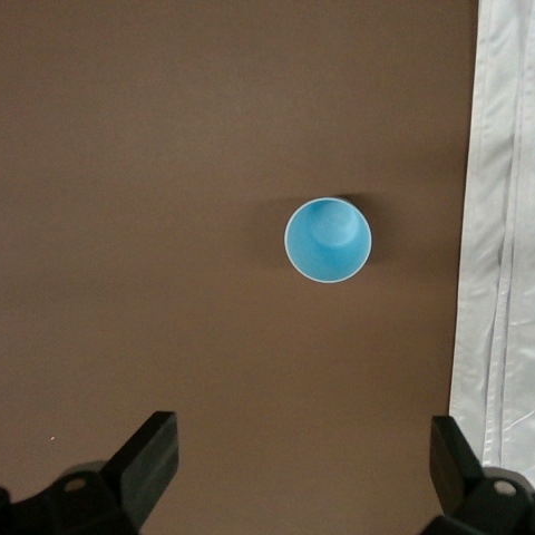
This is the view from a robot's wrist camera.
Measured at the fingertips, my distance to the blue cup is 314 mm.
